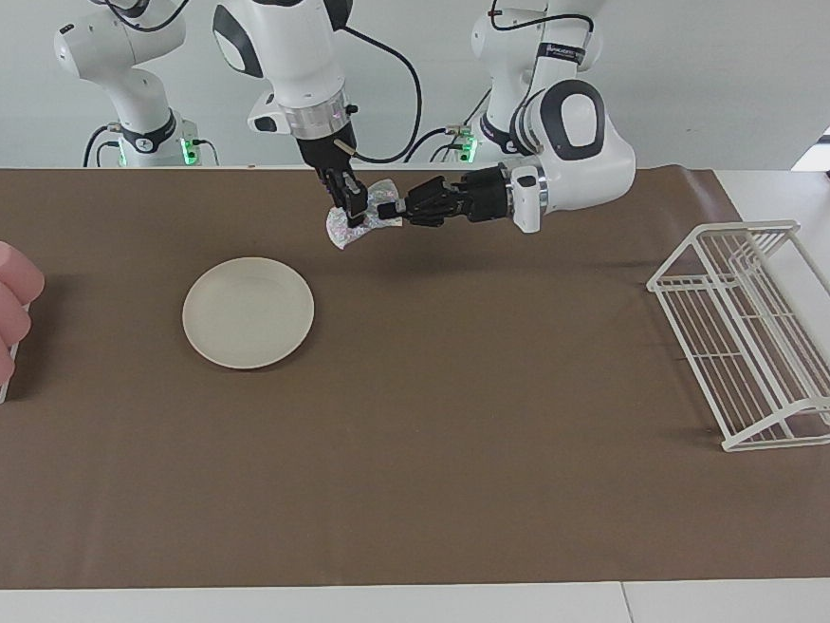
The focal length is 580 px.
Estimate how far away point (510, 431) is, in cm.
91.9
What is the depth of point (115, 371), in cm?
96.4
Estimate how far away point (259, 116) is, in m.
0.727
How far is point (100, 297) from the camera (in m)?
1.047
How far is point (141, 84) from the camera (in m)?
1.194
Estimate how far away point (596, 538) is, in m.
0.823
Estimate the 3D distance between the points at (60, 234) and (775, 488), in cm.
128.6
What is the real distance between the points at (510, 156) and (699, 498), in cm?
78.1
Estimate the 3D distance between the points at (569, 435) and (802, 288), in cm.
59.4
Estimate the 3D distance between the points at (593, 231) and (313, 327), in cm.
59.8
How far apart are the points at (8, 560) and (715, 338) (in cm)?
116.1
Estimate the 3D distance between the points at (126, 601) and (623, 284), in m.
0.970
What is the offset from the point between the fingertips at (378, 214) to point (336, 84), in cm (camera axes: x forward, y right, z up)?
-17.6, -6.4, 12.8
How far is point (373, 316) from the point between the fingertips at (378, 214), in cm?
25.1
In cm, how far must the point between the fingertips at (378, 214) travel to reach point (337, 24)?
26.1
